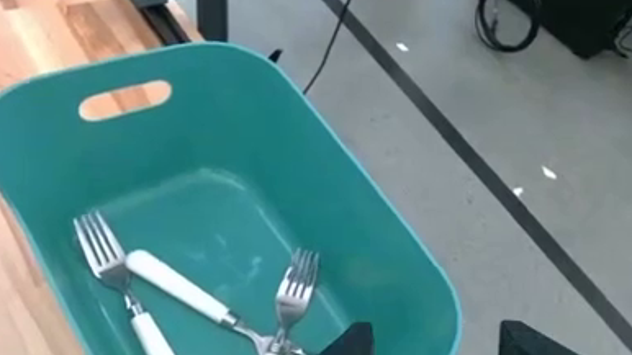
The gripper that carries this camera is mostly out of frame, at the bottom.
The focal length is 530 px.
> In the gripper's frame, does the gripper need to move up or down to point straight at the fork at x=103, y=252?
down
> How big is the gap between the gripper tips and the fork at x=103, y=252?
348 millimeters
